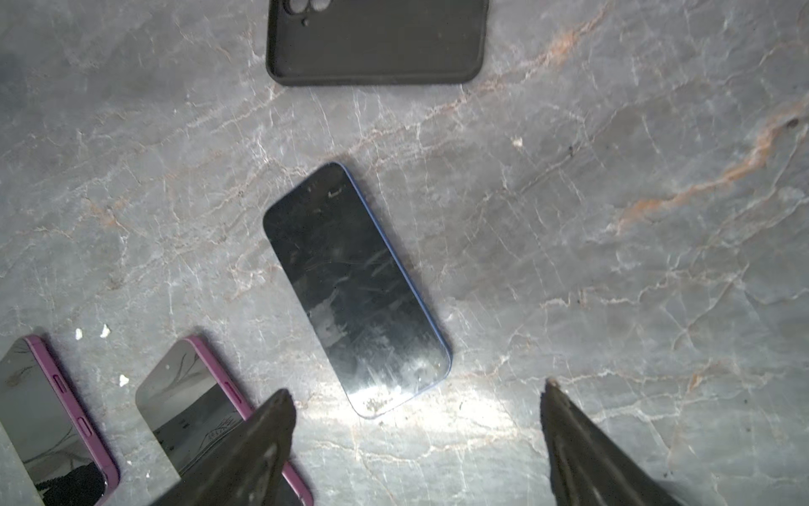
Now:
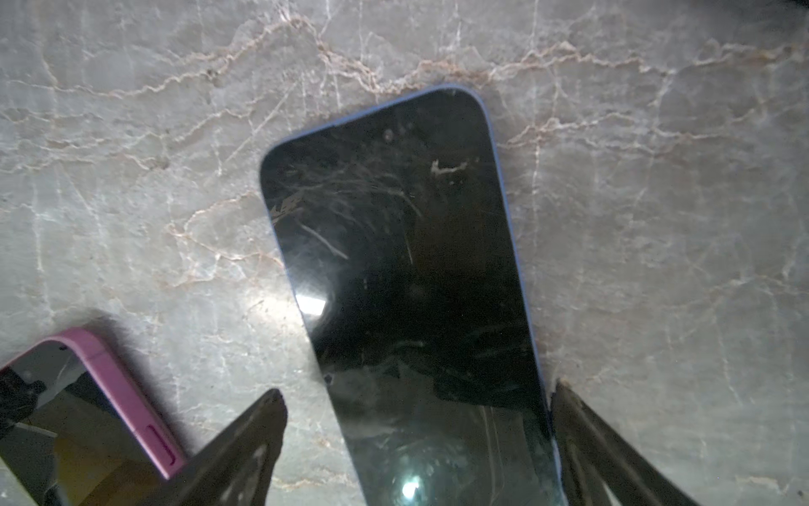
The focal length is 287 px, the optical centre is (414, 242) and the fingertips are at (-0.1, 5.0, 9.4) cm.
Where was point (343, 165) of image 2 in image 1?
[295, 208]
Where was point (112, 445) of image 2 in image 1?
[209, 397]
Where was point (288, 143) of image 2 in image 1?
[272, 207]
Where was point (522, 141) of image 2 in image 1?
[369, 172]
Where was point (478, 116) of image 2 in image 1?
[341, 169]
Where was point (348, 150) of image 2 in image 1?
[295, 201]
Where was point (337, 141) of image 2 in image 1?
[290, 199]
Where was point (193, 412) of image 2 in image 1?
[248, 371]
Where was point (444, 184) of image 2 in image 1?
[335, 200]
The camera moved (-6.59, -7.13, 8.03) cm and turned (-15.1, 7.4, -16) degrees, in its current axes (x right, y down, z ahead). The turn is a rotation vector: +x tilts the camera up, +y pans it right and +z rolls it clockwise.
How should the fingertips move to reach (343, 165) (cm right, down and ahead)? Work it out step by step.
Match in image 1: (295, 208)
Lens distortion: small
Without the rotation = (295, 208) rotated by (15.1, -7.4, 16) degrees = (264, 79)
Disparity in y = 79 - 165 = -86 px
Pixels from centre = 79 - 242 = -163 px
Depth = (focal length × move down - pixels from centre × move ahead) / disparity = (287 × (-7.13) - (-163) × 8.03) / (-86) = (-2046.31 - (-1308.89)) / (-86) = -737.42 / (-86) = 8.6 cm
Right of the camera = (x - centre x) × depth / focal length = (343 - 414) × 8.6 / 287 = -2.1 cm
Down from the camera = (y - centre y) × depth / focal length = (165 - 242) × 8.6 / 287 = -2.3 cm
From the fingertips = (right, down, depth) - fingertips = (-2.1, -2.3, 8.6) - (-0.1, 5.0, 9.4) = (-2.0, -7.3, -0.8) cm
Would the fingertips close on that exact spot? no
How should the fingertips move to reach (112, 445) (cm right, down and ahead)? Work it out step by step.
Match in image 1: (209, 397)
Lens distortion: small
Without the rotation = (209, 397) rotated by (15.1, -7.4, 16) degrees = (140, 255)
Disparity in y = 255 - 445 = -190 px
Pixels from centre = 255 - 242 = 13 px
Depth = (focal length × move down - pixels from centre × move ahead) / disparity = (287 × (-7.13) - 13 × 8.03) / (-190) = (-2046.31 - 104.39) / (-190) = -2150.7 / (-190) = 11.3 cm
Right of the camera ≈ -12.0 cm
Down from the camera ≈ 7.5 cm
From the fingertips = (right, down, depth) - fingertips = (-12.0, 7.5, 11.3) - (-0.1, 5.0, 9.4) = (-11.9, 2.5, 1.9) cm
Would the fingertips close on that exact spot? no
